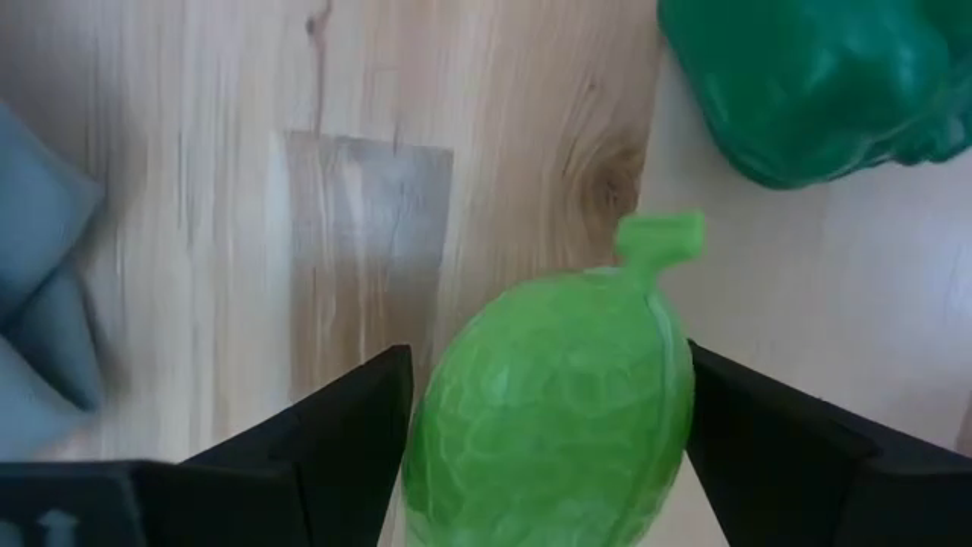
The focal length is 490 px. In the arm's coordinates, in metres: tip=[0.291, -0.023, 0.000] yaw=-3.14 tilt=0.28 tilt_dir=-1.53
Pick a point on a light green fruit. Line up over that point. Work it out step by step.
Light green fruit: at (555, 415)
Where the gripper would land: (536, 364)
Error right in the picture ≈ 0.001 m
Error up in the picture ≈ -0.001 m
Picture right, in the arm's axes = (cos(yaw), sin(yaw)) = (cos(-3.14), sin(-3.14)) = (-1.000, -0.002)
Picture up, in the arm's axes = (-sin(yaw), cos(yaw)) = (0.002, -1.000)
Move = error right × picture right + error up × picture up = 0.001 × (-1.000, -0.002) + (-0.001) × (0.002, -1.000) = (-0.001, 0.001) m
Goal = tip + move = (0.291, -0.023) + (-0.001, 0.001) = (0.290, -0.022) m
Length of the move = √((-0.001)² + 0.001²) = 0.001 m
Lined up before moving (within 0.02 m)? 0.001 < 0.02, so yes
